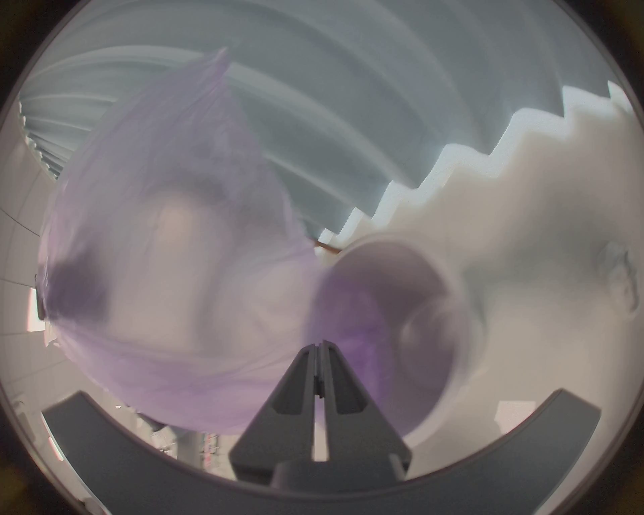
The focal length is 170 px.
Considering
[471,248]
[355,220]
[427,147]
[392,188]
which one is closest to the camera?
[471,248]

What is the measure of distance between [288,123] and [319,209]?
31.2cm

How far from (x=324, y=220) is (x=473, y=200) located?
0.473 metres

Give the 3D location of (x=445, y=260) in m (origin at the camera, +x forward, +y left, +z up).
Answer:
(0.302, -0.251, -0.004)

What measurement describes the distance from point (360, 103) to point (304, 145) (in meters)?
0.167

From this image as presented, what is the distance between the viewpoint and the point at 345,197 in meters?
0.474

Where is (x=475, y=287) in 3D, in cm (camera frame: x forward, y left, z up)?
(23.6, -26.8, -5.1)

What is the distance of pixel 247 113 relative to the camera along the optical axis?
30.9 centimetres

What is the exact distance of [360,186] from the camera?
46.0 centimetres

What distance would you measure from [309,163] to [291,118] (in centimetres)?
11.9

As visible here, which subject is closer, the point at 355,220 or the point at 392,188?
the point at 392,188

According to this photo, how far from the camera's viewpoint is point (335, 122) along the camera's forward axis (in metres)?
0.279

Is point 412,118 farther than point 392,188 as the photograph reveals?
No

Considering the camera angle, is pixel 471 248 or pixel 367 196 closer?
pixel 471 248

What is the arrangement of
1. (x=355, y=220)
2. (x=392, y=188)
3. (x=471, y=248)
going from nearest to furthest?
(x=471, y=248)
(x=392, y=188)
(x=355, y=220)

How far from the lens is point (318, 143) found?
0.380 metres

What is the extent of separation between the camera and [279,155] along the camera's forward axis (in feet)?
1.213

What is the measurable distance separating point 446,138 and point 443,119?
65 millimetres

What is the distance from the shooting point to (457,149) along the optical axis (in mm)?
308

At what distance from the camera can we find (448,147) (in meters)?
0.318

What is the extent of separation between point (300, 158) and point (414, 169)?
10.82 inches

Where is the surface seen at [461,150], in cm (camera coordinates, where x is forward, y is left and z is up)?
(29.8, -33.6, 25.6)

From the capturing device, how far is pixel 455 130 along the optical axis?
0.820ft
